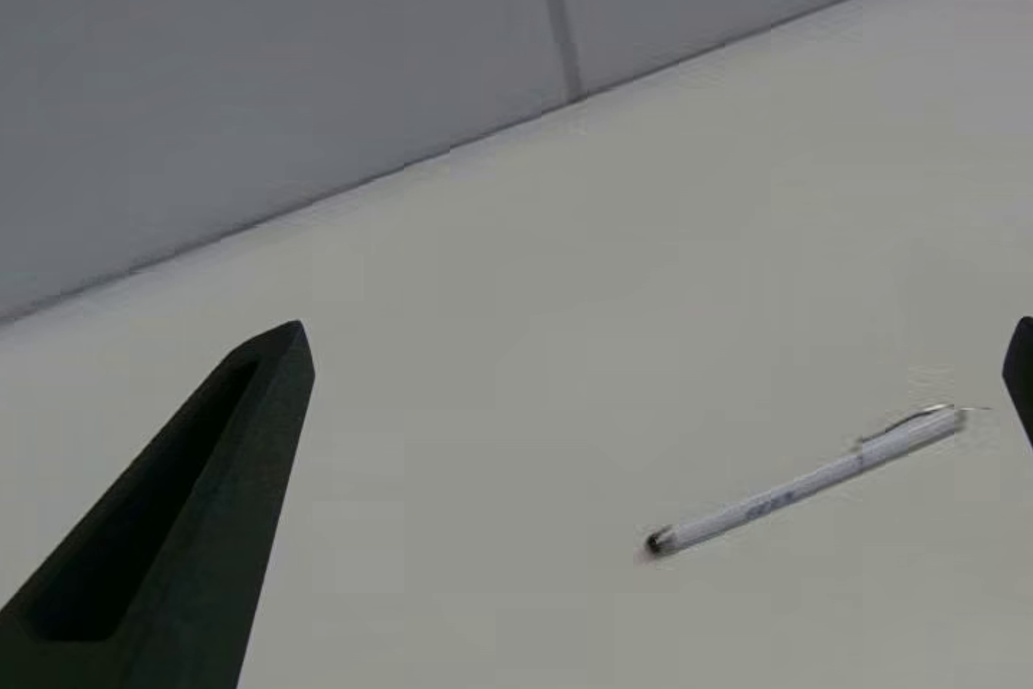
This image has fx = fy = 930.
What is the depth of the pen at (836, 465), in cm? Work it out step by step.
Actual span ≈ 14.6 cm
Edges: (645, 548), (971, 408)
Apparent span = √((971 − 645)² + (548 − 408)²) = 355 px
Distance = focal length × actual span / apparent span = 930 × 14.6 / 355 = 38.2 cm
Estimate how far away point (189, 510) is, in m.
0.09
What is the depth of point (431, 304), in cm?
47.7
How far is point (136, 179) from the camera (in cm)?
50.1
